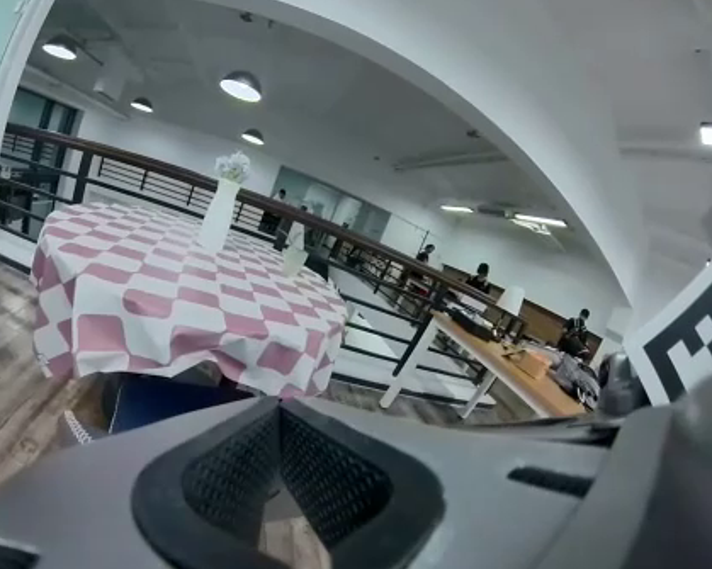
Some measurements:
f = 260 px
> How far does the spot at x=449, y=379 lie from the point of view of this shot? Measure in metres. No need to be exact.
2.65 metres
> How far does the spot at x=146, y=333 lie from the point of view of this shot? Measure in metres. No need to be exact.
0.30 metres
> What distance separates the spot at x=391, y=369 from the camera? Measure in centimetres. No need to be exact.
225 centimetres
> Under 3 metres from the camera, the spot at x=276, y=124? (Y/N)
N
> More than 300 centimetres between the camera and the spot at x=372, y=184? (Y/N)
Y
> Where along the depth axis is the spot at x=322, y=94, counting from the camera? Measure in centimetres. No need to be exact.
389 centimetres
